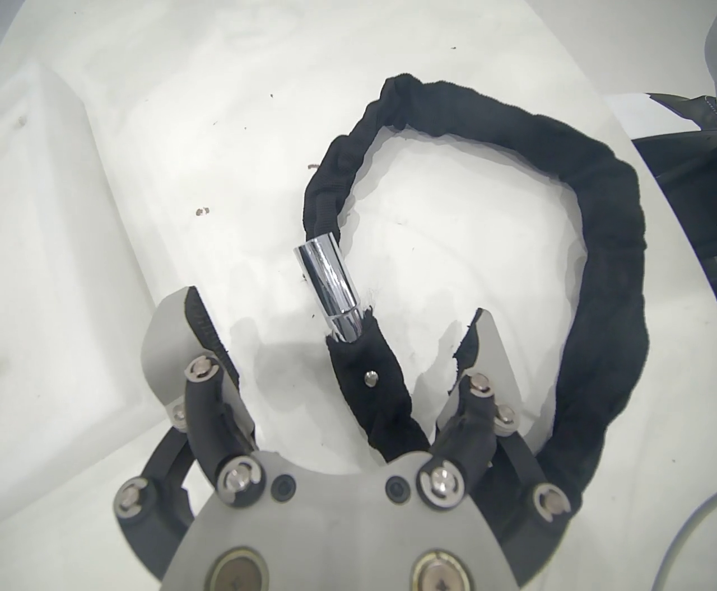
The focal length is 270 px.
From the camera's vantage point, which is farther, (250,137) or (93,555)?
(250,137)

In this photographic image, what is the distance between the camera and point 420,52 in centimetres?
19.5

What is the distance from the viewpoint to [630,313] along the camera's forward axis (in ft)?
0.356

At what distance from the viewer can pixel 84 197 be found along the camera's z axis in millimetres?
163

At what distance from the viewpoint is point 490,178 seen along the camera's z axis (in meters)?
0.161

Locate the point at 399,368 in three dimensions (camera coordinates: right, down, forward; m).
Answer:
(0.026, 0.032, 0.125)

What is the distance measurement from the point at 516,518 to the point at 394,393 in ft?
0.205

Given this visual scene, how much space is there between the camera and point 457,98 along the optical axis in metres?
0.151

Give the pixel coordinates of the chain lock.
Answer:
(611, 223)

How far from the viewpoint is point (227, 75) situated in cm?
21.0

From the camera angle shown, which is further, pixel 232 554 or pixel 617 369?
pixel 617 369

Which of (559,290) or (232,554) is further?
(559,290)

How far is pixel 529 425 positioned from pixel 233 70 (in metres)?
0.321

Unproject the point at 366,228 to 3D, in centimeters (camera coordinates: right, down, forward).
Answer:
(1.4, -4.4, 16.1)

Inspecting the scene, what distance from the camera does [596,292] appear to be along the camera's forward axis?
12.3 cm

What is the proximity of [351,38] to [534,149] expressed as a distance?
0.173 m

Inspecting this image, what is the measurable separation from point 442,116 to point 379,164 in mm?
45

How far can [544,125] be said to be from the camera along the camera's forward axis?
5.49 inches
